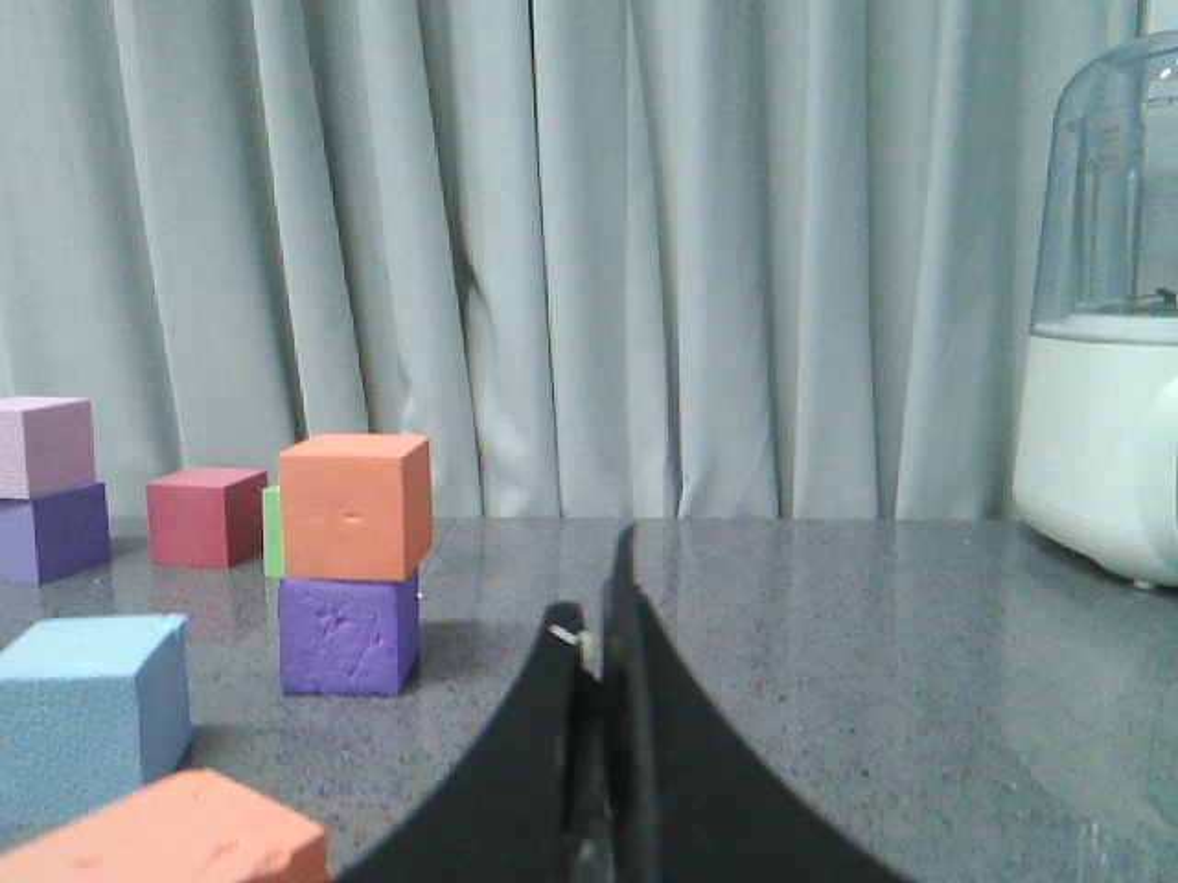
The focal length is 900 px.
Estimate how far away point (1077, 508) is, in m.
0.632
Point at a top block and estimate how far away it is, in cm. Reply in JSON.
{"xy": [46, 433], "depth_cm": 62.0}
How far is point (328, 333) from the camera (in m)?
0.772
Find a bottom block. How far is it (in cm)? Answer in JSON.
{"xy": [350, 635], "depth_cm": 45.0}
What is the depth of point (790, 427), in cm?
79.2
